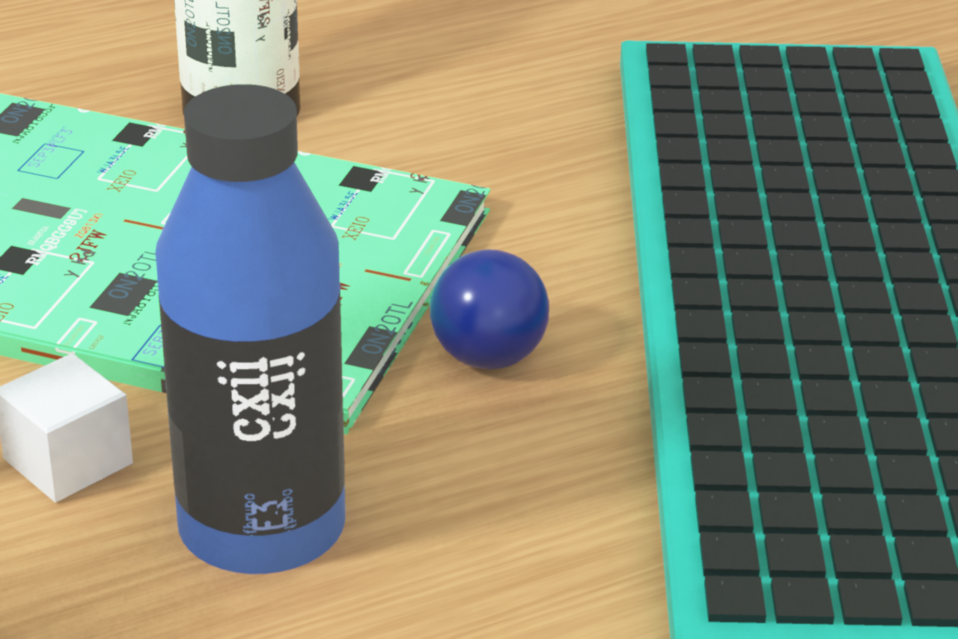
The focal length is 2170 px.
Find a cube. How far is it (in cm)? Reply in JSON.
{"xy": [64, 427], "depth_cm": 65.2}
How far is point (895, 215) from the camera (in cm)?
77.7
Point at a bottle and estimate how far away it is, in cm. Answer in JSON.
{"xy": [251, 341], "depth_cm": 59.1}
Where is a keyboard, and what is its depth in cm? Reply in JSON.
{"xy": [799, 334], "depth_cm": 71.5}
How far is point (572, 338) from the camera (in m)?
0.740
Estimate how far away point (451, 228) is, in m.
0.778
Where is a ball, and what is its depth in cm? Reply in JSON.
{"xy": [489, 309], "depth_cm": 69.9}
